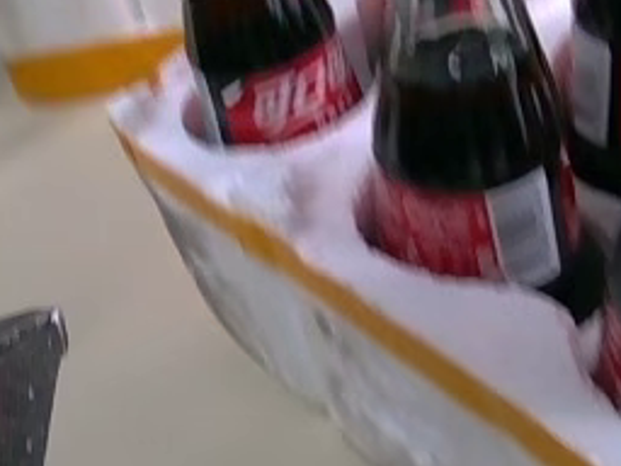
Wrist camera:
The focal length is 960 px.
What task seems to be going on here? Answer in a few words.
Handling bottles in a holder
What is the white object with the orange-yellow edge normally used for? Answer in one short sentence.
It is used to hold several bottles upright and keep them together.
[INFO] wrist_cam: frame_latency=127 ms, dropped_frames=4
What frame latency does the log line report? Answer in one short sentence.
The log line reports a frame latency of 127 ms.
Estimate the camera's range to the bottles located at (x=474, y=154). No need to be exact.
219 mm
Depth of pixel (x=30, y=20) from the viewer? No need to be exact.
493 mm
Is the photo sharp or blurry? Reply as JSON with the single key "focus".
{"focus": "blurry"}
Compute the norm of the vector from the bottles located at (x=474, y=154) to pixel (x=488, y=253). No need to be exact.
27 mm
